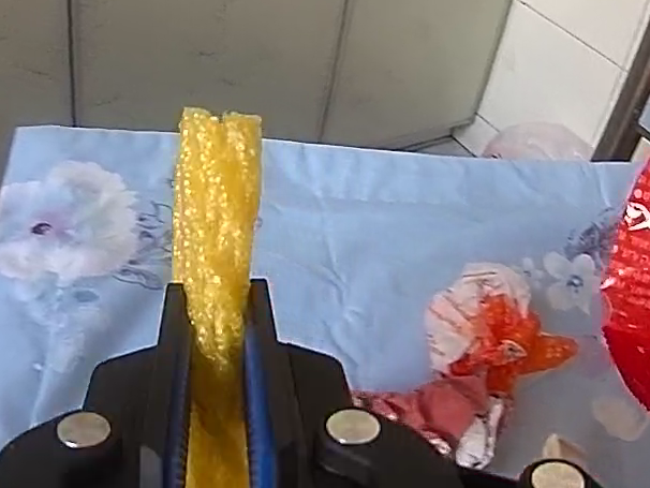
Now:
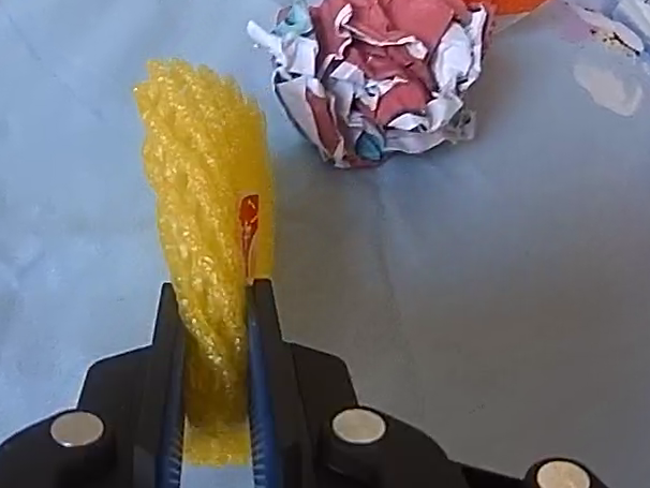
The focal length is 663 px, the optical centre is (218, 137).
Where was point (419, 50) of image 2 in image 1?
[445, 447]
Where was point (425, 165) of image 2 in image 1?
out of view
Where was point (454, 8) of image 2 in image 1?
[477, 404]
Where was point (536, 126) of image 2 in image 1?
hidden
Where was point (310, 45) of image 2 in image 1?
hidden
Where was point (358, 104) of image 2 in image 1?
hidden
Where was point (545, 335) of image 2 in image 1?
out of view
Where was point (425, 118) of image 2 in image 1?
out of view
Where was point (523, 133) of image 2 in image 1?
hidden
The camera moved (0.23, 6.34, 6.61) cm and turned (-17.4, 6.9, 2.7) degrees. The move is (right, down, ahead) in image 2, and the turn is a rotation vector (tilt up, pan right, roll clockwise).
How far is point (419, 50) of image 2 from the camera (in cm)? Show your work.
Same point in image 1: (445, 447)
Lens distortion: too large to triangulate
Depth ~ 17.7 cm
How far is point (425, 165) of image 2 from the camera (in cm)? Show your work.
Same point in image 1: out of view, so can't triangulate
Depth ~ 20.7 cm
